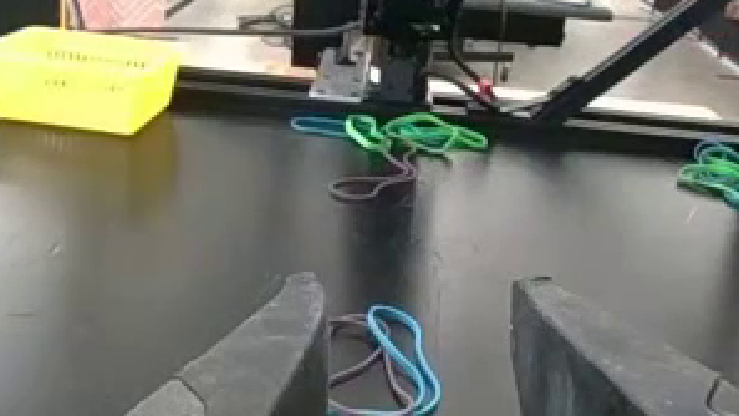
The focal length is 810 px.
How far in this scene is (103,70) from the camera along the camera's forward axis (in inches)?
25.03

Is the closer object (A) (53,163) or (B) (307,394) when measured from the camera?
(B) (307,394)

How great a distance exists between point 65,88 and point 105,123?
0.042 meters

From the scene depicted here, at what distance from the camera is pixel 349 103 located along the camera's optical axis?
2.442 feet

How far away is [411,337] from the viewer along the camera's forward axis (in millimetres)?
435

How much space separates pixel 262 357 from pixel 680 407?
0.038 meters

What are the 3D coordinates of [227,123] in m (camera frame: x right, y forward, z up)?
(-0.127, 0.717, 0.076)

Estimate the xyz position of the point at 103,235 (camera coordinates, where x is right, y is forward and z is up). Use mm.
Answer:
(-168, 504, -17)

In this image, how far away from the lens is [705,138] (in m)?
0.774

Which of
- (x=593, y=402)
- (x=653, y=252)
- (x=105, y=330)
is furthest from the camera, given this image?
(x=653, y=252)

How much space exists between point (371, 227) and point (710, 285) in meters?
0.223

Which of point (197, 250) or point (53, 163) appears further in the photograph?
point (53, 163)

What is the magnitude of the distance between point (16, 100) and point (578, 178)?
1.544ft

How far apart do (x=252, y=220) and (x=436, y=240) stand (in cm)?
12.5

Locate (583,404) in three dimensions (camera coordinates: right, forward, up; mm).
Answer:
(21, 82, -20)

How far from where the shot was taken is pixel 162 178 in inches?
23.37

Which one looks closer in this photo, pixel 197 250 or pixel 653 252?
pixel 197 250

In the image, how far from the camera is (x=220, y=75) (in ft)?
2.597

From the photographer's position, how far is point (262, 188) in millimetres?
596

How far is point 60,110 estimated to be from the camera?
655 mm

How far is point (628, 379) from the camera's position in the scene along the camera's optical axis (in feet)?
0.247

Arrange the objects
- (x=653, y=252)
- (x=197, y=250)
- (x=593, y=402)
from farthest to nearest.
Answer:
(x=653, y=252), (x=197, y=250), (x=593, y=402)

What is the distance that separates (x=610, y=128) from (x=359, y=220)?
1.056 feet
